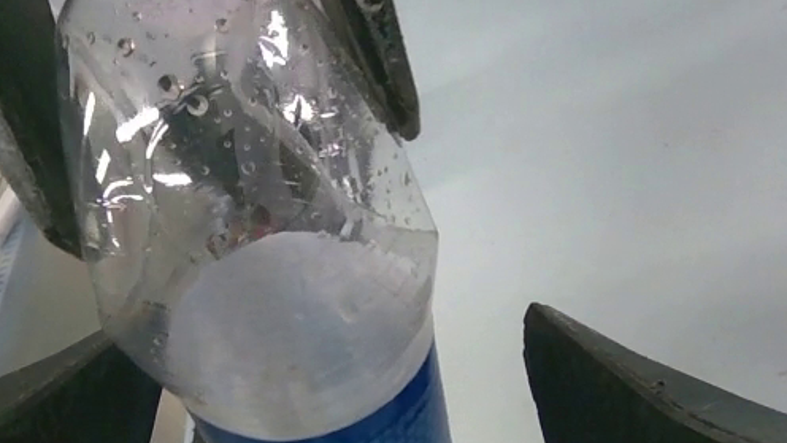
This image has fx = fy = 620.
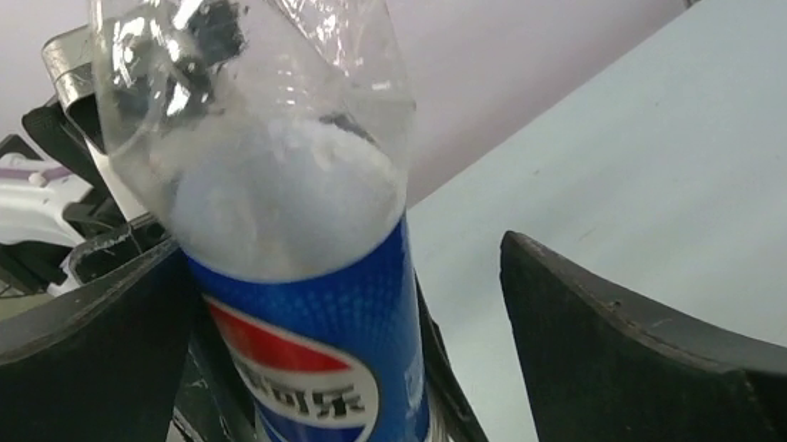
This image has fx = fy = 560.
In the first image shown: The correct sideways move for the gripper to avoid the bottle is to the right.
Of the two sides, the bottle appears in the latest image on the left.
